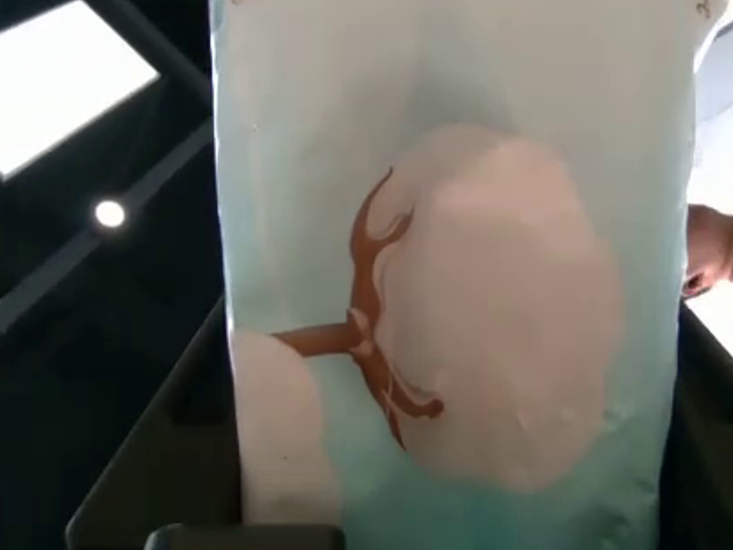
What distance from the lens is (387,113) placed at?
74 mm

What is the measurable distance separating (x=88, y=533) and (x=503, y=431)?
0.165 feet

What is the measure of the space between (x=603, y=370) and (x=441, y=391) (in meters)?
0.021

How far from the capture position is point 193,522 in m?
0.069

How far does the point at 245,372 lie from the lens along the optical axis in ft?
0.257

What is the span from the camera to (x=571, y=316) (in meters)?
0.071

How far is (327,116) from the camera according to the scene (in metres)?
0.075

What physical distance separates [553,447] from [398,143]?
43 mm

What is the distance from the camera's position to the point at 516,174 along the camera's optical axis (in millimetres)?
71

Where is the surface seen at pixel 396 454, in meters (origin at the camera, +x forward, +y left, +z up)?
(0.076, -0.004, -0.023)

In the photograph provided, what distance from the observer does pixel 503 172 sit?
71 millimetres

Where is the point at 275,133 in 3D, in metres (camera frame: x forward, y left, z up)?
(0.076, 0.012, 0.018)

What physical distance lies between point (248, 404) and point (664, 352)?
0.055 m

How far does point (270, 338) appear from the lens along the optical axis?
7.8 centimetres

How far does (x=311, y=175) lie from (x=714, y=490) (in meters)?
0.062

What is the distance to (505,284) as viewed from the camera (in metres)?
0.071

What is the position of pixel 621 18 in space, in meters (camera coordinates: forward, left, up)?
(0.069, -0.031, 0.031)
